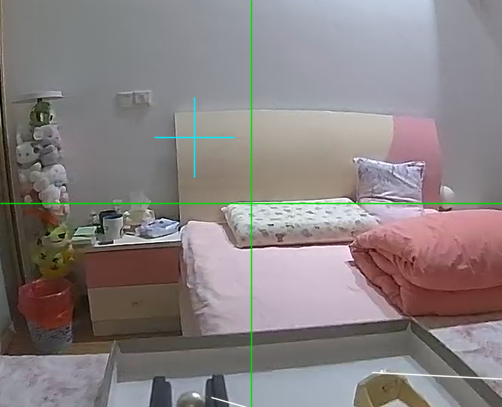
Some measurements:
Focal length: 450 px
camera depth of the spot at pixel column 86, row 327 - 2.0 metres
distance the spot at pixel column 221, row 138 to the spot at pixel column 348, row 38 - 0.9 metres
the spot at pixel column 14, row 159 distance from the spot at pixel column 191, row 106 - 1.0 metres
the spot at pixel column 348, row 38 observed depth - 2.4 metres
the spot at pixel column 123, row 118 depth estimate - 2.2 metres
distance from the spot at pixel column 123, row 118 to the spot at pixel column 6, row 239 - 0.9 metres
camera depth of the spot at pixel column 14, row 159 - 2.1 metres
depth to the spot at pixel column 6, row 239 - 2.0 metres
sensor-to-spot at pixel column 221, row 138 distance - 2.2 metres
